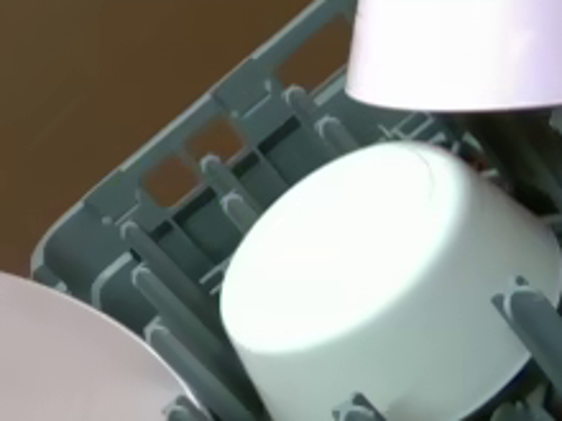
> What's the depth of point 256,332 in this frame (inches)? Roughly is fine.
The camera is 11 in from point 256,332.
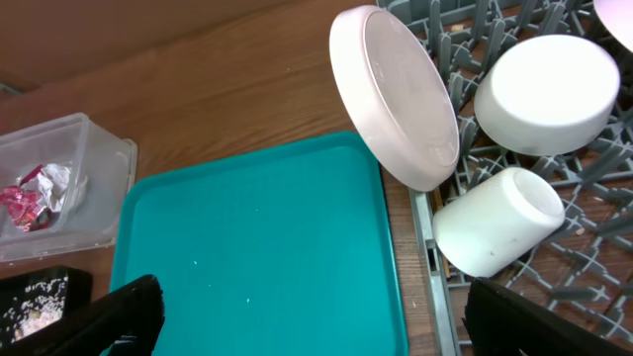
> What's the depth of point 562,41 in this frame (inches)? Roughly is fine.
The camera is 11 in from point 562,41.
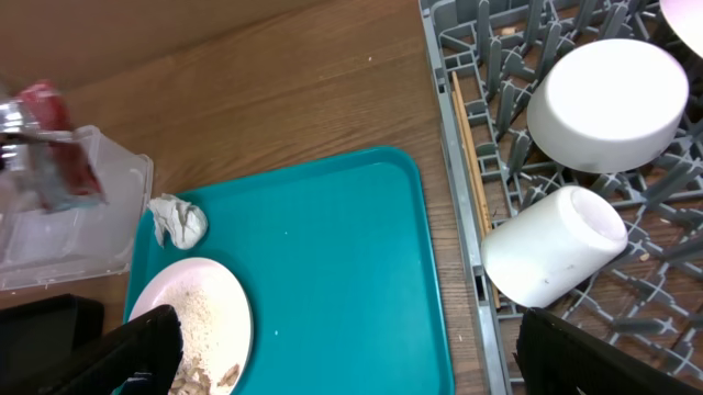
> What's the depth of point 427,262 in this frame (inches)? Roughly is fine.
The camera is 15 in from point 427,262.
